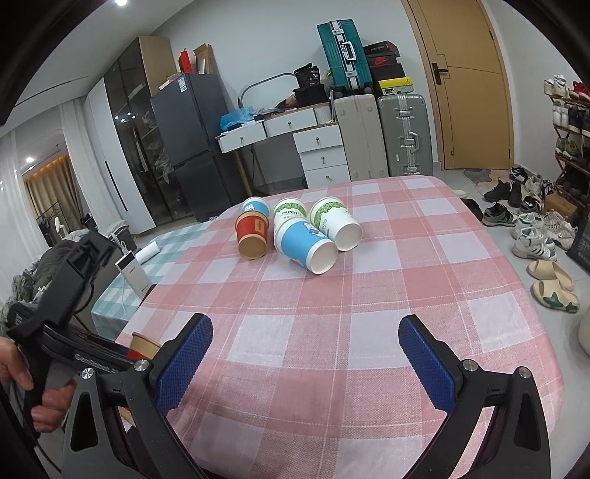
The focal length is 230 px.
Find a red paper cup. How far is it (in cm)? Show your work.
Pixel: (250, 223)
Endpoints: (236, 235), (267, 235)
Apparent span = 267 − 236 = 31 px
Actual span ≈ 6.0 cm
Distance from the camera = focal length × actual span ÷ apparent span = 230 × 6.0 ÷ 31 = 44.5 cm
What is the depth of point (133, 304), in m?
0.576
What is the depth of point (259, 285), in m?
0.357
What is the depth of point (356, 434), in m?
0.147
